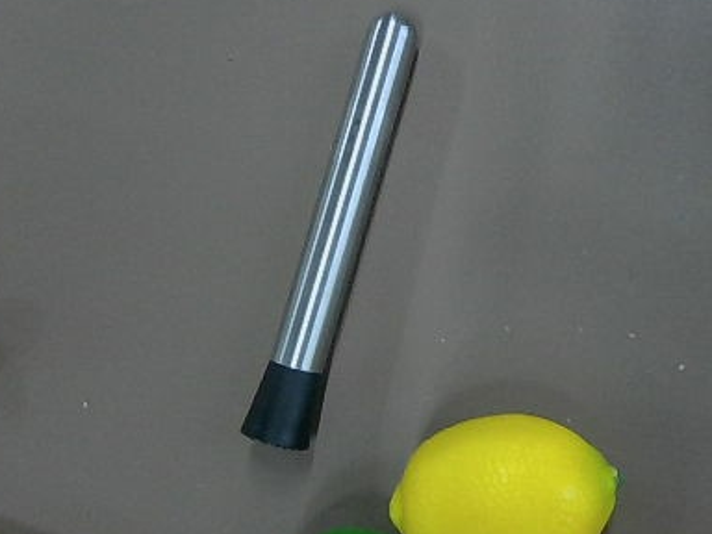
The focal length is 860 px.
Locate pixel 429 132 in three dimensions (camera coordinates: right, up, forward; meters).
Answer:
(0.035, 0.065, 0.410)

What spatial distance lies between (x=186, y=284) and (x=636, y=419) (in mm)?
230

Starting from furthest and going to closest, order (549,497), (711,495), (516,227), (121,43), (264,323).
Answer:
1. (121,43)
2. (264,323)
3. (516,227)
4. (711,495)
5. (549,497)

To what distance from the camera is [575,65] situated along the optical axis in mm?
388

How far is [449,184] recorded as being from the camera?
0.403m

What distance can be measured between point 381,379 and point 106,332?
15.0 cm

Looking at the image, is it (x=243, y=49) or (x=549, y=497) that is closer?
(x=549, y=497)

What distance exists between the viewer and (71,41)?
0.488m

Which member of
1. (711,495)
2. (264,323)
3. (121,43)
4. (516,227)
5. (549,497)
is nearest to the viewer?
(549,497)

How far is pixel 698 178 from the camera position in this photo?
0.364m

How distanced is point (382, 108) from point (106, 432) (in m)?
0.215

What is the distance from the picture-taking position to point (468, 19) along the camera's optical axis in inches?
16.11

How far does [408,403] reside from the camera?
39.8cm

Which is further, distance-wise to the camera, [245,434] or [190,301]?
[190,301]

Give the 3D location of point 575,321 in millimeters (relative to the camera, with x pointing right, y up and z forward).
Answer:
(98, -25, 376)

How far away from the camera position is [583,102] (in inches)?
15.16

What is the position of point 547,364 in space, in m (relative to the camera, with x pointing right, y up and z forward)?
(0.086, -0.044, 0.378)

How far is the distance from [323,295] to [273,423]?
6.1 centimetres

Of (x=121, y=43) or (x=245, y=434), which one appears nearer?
(x=245, y=434)

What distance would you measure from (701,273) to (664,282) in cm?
1.6

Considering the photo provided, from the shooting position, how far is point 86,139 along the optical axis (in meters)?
0.477

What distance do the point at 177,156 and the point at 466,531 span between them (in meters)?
0.245

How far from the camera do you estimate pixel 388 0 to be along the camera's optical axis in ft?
1.394
